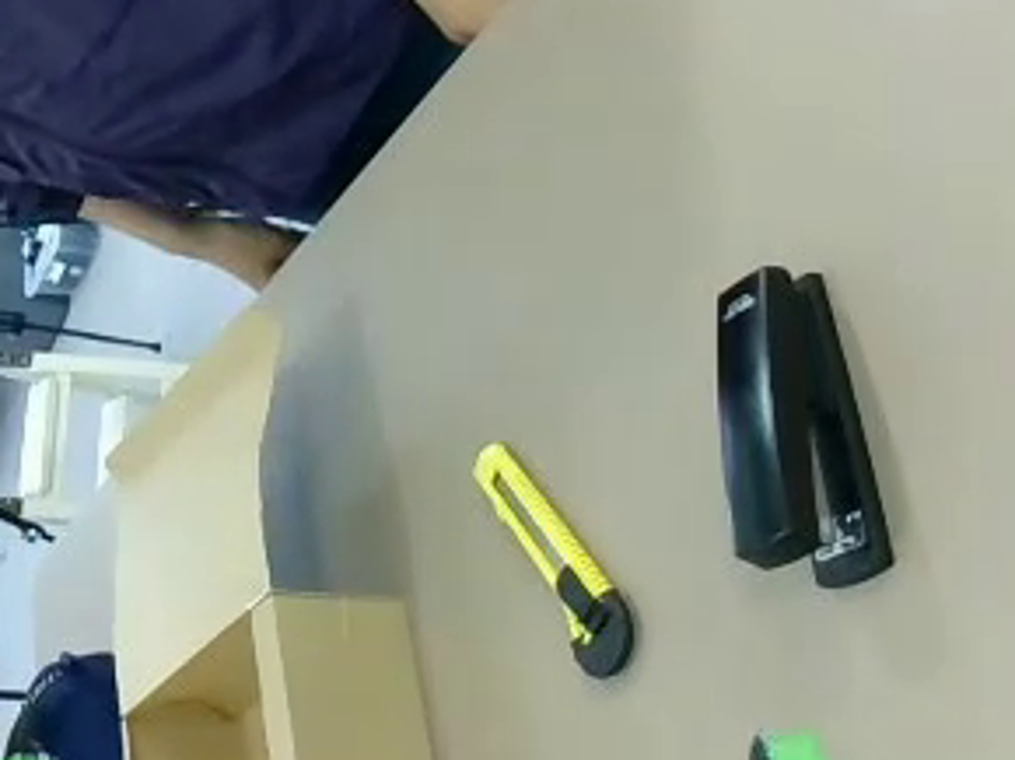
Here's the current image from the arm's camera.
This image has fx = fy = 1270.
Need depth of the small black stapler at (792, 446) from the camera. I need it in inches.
16.9
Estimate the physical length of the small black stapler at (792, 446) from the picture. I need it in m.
0.117
